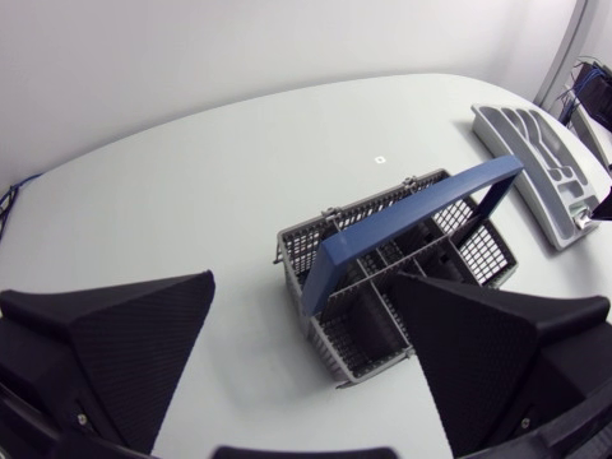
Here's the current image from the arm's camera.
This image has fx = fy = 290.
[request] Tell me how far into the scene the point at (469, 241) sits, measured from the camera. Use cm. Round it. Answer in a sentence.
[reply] The distance between the lens and the point at (469, 241) is 32 centimeters.
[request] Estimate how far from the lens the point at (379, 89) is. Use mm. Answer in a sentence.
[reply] From the lens, the point at (379, 89) is about 613 millimeters away.
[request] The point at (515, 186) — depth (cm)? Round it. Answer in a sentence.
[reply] From the viewpoint of this photo, the point at (515, 186) is 47 centimeters away.
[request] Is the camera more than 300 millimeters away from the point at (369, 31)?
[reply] Yes.
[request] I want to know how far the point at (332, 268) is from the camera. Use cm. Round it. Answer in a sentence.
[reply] From the lens, the point at (332, 268) is about 16 centimeters away.
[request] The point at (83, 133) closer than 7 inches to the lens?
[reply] No.
